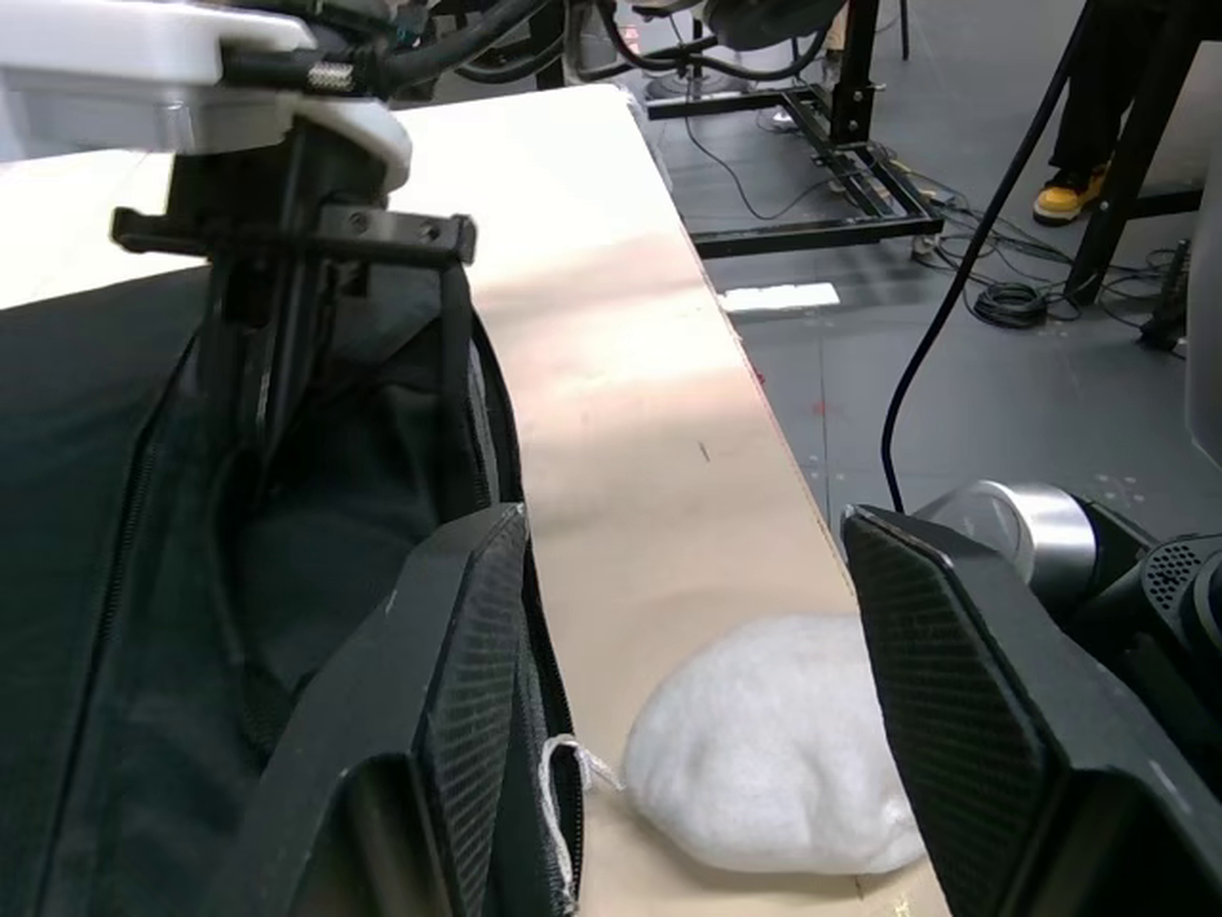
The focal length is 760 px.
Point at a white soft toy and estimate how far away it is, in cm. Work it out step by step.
Position in the image: (757, 759)
Opposite edges: (724, 639), (790, 872)
Span in pixels = √((790 − 724)² + (872 − 639)²) = 242 px
True span ≈ 5.4 cm
Depth = focal length × true span / span in pixels = 760 × 5.4 / 242 = 17.0 cm
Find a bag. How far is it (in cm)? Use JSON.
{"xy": [176, 616], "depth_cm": 18.4}
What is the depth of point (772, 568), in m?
0.234
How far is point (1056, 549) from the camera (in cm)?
38.3
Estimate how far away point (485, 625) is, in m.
0.075
